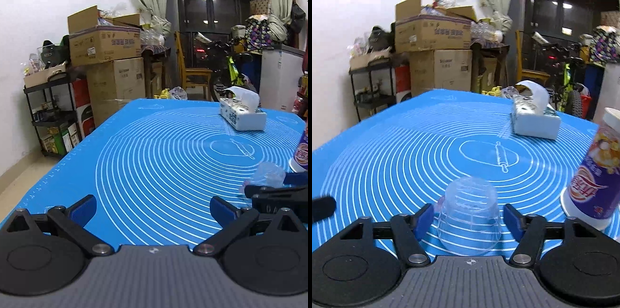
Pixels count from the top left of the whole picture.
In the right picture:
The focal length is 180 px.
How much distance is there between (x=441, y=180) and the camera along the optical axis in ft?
0.726

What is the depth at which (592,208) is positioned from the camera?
14.2 centimetres

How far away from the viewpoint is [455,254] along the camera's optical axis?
13.7 centimetres

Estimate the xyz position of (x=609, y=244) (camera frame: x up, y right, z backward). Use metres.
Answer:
(-0.036, 0.059, -0.047)

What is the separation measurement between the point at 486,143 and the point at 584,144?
21.5cm

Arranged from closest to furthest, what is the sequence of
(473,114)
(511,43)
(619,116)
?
(619,116), (473,114), (511,43)

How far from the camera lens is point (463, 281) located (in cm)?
4.4

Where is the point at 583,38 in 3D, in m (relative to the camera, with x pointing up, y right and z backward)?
(1.691, 1.615, -1.679)

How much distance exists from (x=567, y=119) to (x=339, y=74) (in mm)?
1365

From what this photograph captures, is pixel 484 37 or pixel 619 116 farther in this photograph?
pixel 484 37

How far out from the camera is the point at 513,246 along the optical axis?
5.68 inches

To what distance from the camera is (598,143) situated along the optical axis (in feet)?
0.442

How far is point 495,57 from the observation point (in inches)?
60.21

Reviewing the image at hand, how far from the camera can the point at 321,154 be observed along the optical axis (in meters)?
0.268

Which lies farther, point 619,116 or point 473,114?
point 473,114

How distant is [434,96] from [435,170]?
0.396 m

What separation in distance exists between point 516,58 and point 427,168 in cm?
214.2

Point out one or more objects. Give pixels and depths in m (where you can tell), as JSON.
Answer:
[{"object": "clear cup", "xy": [469, 218]}, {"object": "mat", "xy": [389, 166], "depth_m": 0.244}]
